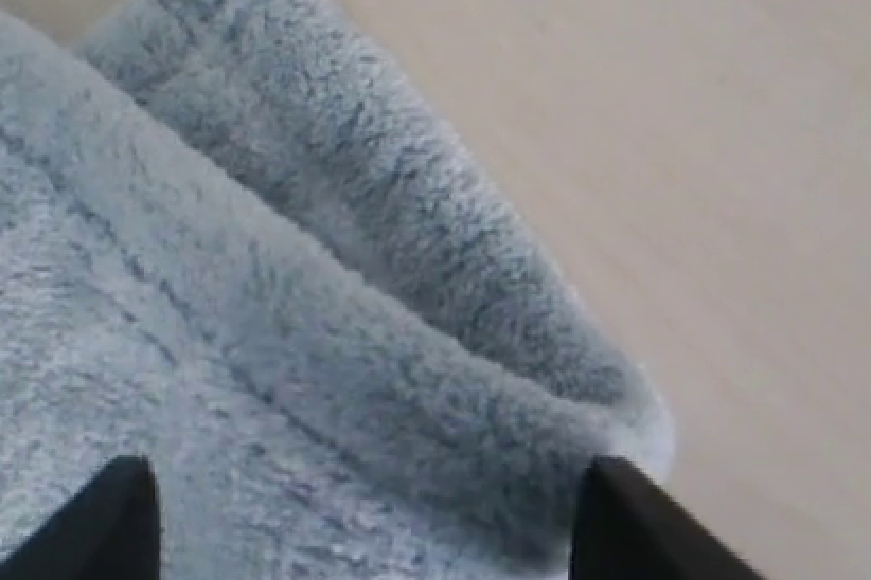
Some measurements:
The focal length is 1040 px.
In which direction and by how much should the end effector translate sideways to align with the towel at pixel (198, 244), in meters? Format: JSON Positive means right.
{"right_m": -0.026}
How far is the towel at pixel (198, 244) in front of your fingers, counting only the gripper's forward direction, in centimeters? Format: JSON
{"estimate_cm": 5.2}
